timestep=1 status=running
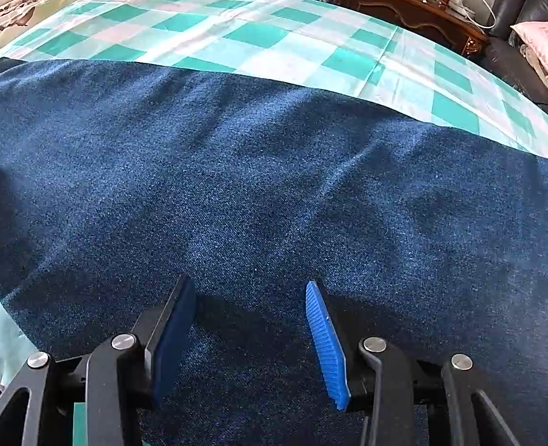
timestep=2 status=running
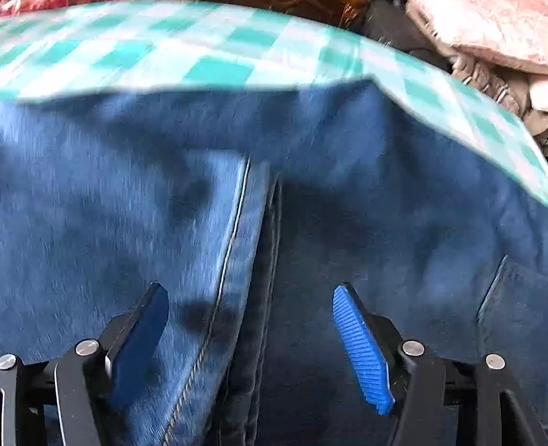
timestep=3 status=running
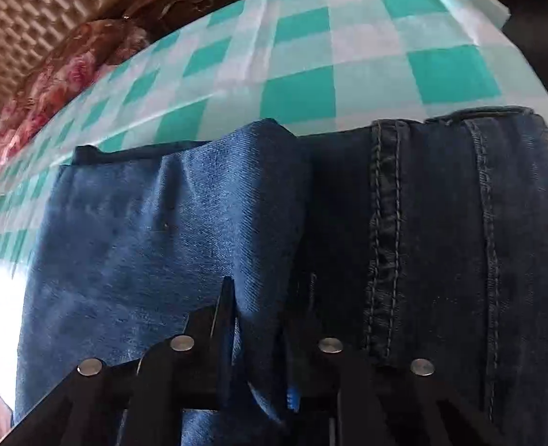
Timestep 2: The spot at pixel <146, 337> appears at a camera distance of 8.3 centimetres.
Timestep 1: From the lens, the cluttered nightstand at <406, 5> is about 73.2 centimetres away.
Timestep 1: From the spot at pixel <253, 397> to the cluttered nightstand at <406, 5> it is 111.5 centimetres.
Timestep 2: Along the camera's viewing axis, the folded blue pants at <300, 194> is 16.4 centimetres out.
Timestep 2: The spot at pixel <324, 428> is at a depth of 10.7 centimetres.
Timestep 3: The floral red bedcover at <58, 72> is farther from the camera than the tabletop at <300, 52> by 63.0 centimetres.
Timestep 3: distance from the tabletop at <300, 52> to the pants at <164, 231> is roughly 18.3 centimetres
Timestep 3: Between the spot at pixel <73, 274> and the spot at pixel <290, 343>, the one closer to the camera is the spot at pixel <290, 343>.
